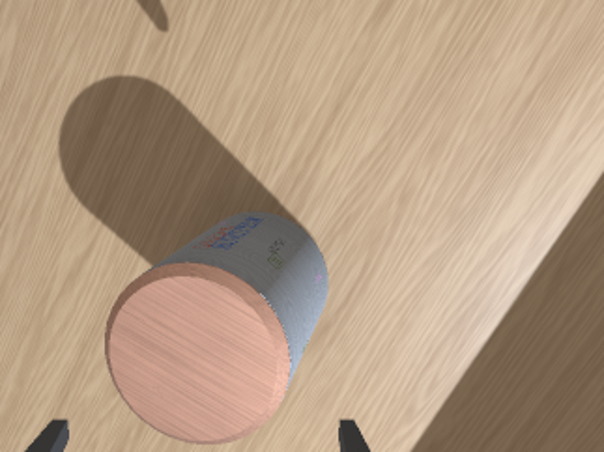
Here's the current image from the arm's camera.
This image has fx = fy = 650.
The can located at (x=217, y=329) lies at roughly 23.7 cm from the camera.
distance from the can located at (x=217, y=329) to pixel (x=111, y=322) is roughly 4.3 cm
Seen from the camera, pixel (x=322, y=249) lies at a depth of 33.9 cm.
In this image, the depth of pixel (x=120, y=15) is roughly 33.2 cm.
